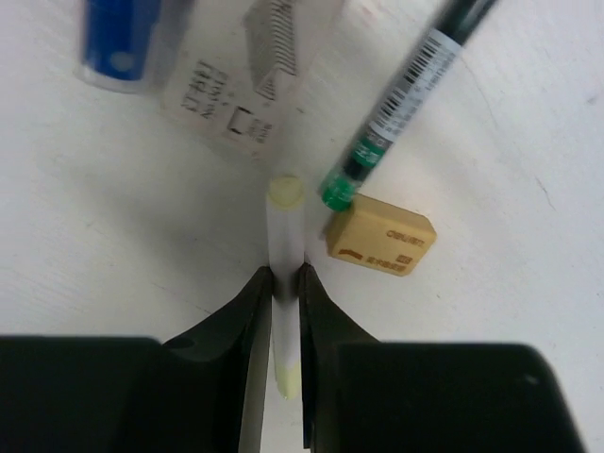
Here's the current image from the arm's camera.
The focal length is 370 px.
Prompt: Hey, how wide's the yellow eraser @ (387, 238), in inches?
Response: 0.9 in.

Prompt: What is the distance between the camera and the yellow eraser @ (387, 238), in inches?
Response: 5.0 in.

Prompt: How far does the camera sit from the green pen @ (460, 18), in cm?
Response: 9.3 cm.

